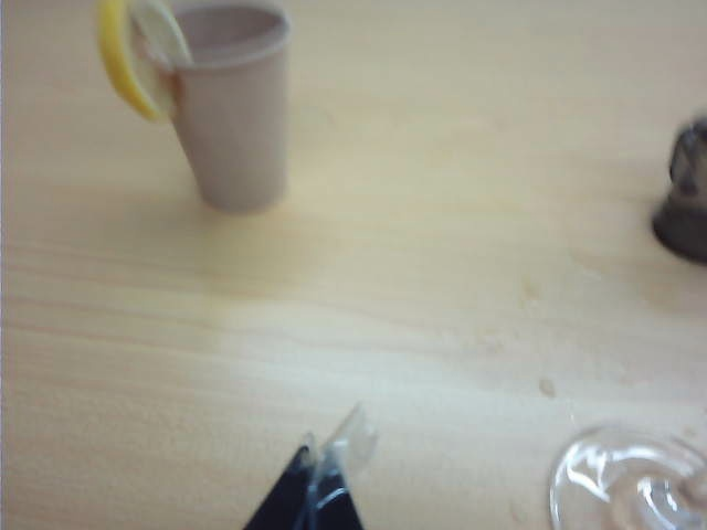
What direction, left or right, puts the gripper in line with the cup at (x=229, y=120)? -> left
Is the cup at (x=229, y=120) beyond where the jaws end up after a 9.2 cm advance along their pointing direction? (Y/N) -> Y
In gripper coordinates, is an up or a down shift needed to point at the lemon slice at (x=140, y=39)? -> up
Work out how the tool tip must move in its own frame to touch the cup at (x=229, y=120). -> 5.8 cm to the left; 2.2 cm up; 18.6 cm forward
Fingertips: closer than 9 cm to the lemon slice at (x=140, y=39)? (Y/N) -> N
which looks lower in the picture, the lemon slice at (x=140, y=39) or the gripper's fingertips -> the gripper's fingertips
